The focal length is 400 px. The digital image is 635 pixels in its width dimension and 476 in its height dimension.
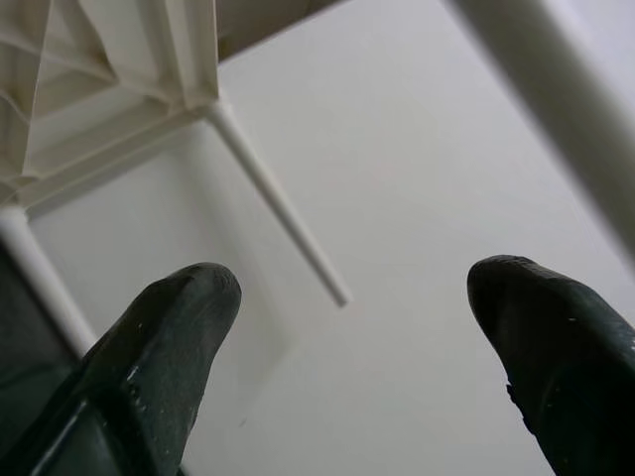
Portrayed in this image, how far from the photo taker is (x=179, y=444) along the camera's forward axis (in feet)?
0.239

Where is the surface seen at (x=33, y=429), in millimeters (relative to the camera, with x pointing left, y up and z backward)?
(38, -27, -55)

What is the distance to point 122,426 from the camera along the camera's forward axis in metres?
0.058

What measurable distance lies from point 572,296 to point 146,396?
7.2cm

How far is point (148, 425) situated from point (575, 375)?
0.068 metres

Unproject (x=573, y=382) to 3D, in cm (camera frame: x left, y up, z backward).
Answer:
(-4.1, -2.4, -6.4)

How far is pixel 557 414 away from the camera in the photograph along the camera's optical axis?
6.8 cm

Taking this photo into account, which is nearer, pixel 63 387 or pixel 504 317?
pixel 63 387

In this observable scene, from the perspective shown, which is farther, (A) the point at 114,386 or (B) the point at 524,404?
(B) the point at 524,404

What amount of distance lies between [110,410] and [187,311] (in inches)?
0.81

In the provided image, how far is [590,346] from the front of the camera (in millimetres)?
62

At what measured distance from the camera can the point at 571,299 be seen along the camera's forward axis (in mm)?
69

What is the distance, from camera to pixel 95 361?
61mm

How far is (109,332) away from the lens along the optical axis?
6.9 centimetres

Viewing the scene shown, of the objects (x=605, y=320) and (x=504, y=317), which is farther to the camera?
(x=504, y=317)

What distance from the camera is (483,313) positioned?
96mm

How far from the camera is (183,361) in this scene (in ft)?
0.237

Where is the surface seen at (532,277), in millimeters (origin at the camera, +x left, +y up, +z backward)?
(-43, -9, -80)
